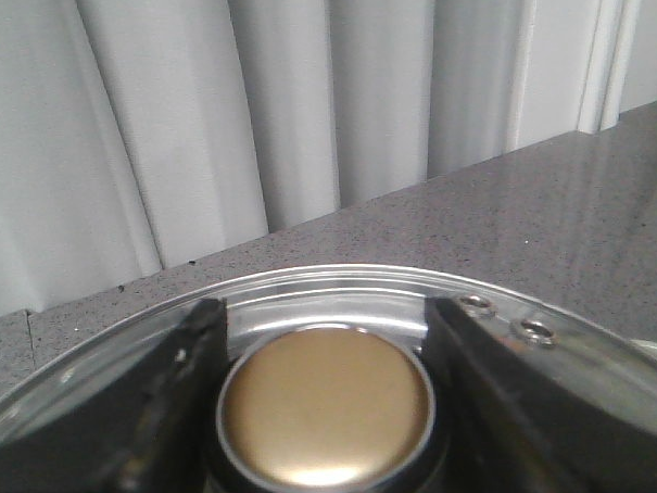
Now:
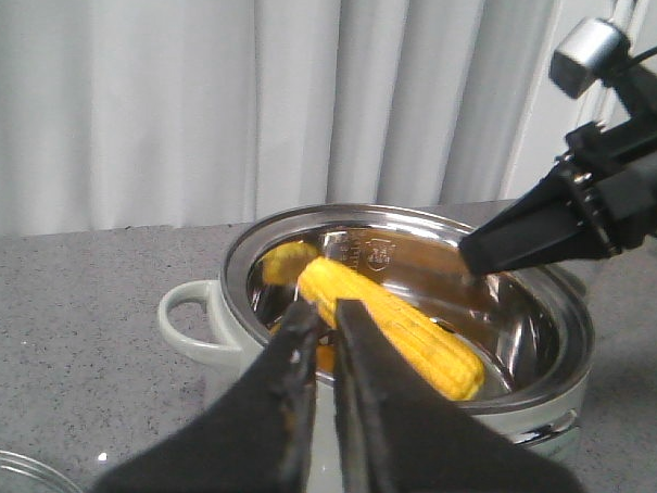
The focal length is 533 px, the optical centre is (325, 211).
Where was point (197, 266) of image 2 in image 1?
hidden
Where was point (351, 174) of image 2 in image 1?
[295, 168]
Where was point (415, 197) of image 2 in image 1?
[394, 176]
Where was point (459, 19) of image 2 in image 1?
out of view
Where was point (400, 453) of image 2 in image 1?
on the gripper
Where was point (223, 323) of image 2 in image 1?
out of view
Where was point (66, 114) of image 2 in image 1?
out of view
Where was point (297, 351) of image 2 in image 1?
on the gripper
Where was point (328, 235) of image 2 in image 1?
hidden
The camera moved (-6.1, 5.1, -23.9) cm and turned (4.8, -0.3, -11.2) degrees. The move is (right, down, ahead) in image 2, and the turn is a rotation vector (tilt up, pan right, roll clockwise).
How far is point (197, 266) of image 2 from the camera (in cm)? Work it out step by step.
Same point in image 1: hidden, so can't triangulate
Estimated depth ≈ 59.7 cm
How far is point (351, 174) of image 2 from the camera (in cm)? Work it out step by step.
Same point in image 1: (295, 168)
Lens distortion: small
Corrected for the turn = (295, 168) rotated by (-4.8, 0.3, 11.2) degrees = (302, 208)
Disparity in x = 302 - 351 = -49 px
Pixels from centre = 302 - 325 = -23 px
Depth = (focal length * move right - pixels from centre * move ahead) / disparity = (533 * (-6.1) - (-23) * (-23.9)) / (-49) = (-3251.3 - 549.7) / (-49) = -3801 / (-49) = 77.6 cm
